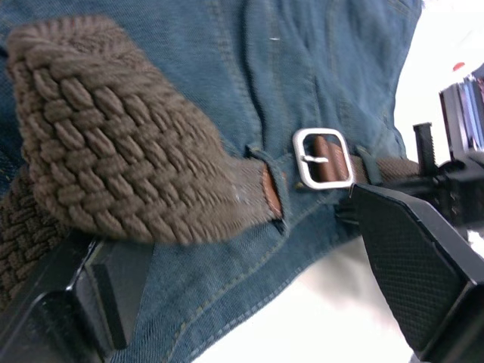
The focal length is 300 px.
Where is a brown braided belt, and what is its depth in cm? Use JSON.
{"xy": [126, 160], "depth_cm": 6.2}
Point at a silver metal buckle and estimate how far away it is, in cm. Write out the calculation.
Location: (299, 136)
Endpoints: (317, 128), (329, 188)
Apparent size = sqrt((329 - 317)^2 + (188 - 128)^2) = 61 px
Physical size: about 4.1 cm
Distance from the camera = focal length * physical size / apparent size = 300 * 4.1 / 61 = 20.2 cm
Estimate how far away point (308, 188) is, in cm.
18.9
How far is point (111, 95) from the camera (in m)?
0.061
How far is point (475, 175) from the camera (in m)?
0.193
